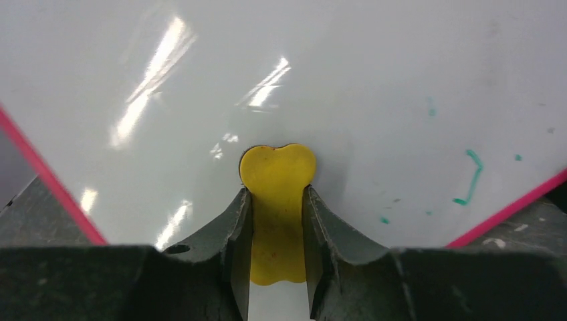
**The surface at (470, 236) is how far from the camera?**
0.173m

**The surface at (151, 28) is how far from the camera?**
0.144m

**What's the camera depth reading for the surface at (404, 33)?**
0.156m

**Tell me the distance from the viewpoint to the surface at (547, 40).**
0.163m

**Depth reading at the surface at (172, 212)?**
0.154m

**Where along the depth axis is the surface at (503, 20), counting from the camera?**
0.160m

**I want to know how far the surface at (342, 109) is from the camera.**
0.157m

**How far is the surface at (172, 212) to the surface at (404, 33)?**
0.159m

